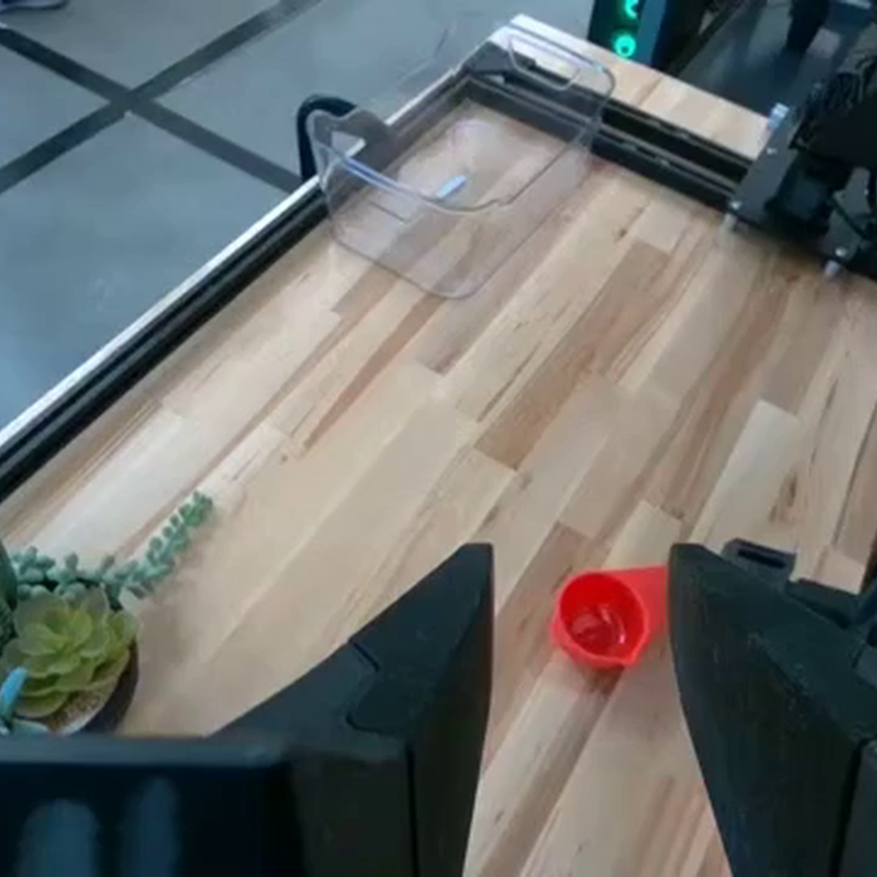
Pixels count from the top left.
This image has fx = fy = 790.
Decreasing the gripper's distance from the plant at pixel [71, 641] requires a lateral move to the left.
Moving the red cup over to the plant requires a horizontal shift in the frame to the left.
